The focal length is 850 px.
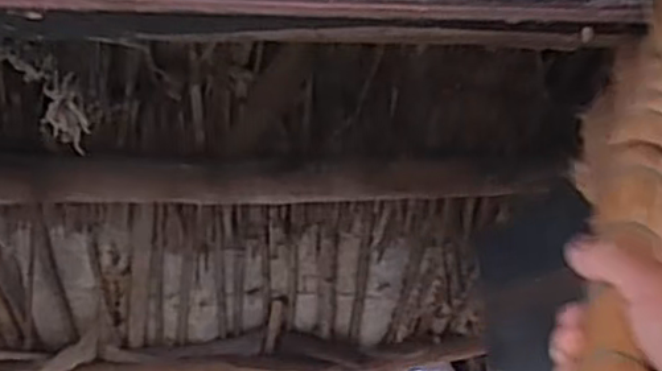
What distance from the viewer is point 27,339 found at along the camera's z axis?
7.140 feet

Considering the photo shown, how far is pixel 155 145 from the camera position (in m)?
1.641

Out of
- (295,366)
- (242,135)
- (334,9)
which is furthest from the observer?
(295,366)

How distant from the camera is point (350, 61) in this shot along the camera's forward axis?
1545 millimetres

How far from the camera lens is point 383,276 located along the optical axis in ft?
6.994

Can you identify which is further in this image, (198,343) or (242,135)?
(198,343)

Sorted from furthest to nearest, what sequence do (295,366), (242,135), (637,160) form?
(295,366)
(242,135)
(637,160)

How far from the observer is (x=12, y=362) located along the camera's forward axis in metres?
2.239

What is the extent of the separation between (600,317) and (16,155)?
4.539ft

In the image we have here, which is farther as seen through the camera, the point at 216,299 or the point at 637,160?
the point at 216,299

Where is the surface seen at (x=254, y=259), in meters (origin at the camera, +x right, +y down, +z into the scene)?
(-0.177, 0.173, 2.013)

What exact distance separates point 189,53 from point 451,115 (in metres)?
0.536

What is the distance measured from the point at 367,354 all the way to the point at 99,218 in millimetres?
976

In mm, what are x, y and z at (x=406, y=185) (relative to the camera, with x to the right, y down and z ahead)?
(156, 0, 1755)

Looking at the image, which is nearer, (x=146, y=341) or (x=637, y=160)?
(x=637, y=160)

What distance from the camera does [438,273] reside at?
2146mm

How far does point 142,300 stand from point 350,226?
1.891ft

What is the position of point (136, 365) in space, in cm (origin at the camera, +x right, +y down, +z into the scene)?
(-52.2, 48.6, 235.7)

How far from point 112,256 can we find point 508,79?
94.4 centimetres

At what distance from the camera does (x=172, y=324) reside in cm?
223.9

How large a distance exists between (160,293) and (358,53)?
88.6 cm

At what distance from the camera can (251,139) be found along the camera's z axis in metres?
1.671

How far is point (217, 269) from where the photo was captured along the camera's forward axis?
208.5 centimetres
